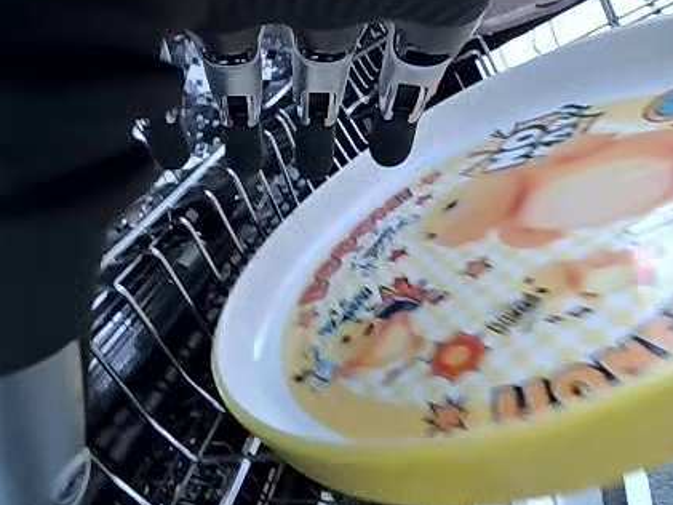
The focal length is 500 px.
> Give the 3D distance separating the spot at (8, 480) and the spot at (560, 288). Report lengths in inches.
Around 5.2 inches.
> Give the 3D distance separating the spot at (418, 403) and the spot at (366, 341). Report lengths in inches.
Around 1.5 inches.
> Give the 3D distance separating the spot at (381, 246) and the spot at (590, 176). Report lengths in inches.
Around 3.2 inches.
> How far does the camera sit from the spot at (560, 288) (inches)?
Around 5.6 inches.
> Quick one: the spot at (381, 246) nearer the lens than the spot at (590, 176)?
No.
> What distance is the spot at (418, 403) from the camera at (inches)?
Around 5.4 inches.
